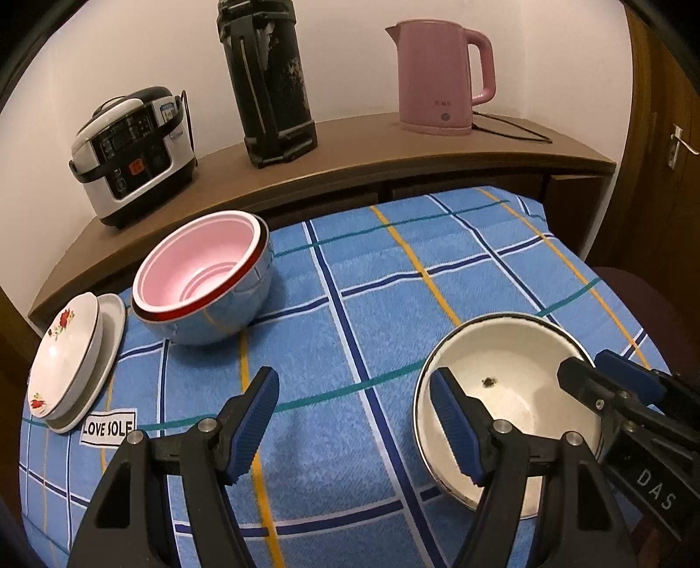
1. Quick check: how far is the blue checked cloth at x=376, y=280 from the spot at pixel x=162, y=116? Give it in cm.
39.3 cm
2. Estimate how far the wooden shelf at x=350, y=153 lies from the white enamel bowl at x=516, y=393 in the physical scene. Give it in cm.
33.8 cm
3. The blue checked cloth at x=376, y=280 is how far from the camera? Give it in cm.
21.9 cm
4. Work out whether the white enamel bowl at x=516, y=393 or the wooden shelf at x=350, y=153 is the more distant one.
the wooden shelf
